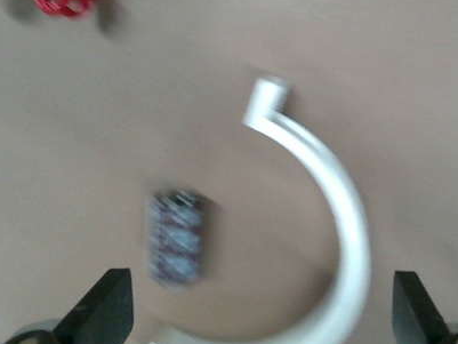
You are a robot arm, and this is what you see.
If the image were cropped to keep only x >= width / 2, would the white clip seen at (344, 226) be cut out?
no

Put a dot at the midpoint of the white clip seen at (344, 226) and the small dark capacitor seen at (178, 238): is the small dark capacitor seen at (178, 238) to the dot's left or right?
left

If horizontal pixel positions are counted from the image's left edge, is the small dark capacitor seen at (178, 238)'s value smaller or larger than the gripper's?
smaller

